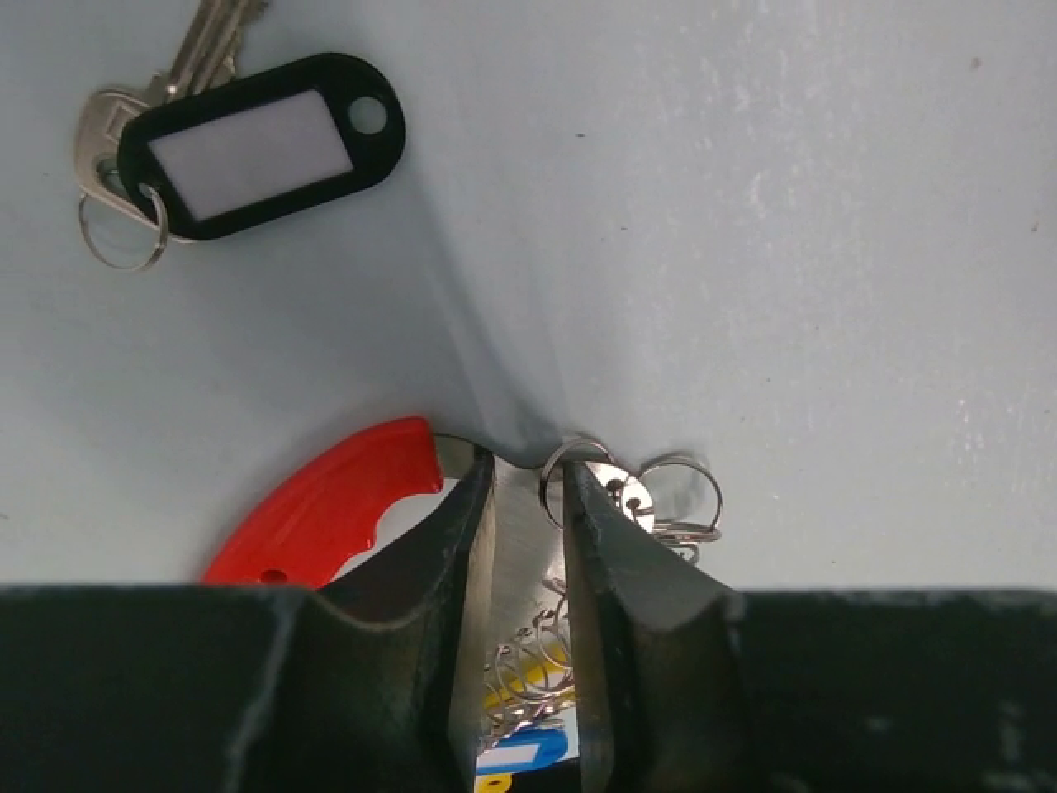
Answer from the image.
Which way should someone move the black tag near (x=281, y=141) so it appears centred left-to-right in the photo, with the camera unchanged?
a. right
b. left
a
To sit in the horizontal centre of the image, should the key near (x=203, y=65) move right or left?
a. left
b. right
b
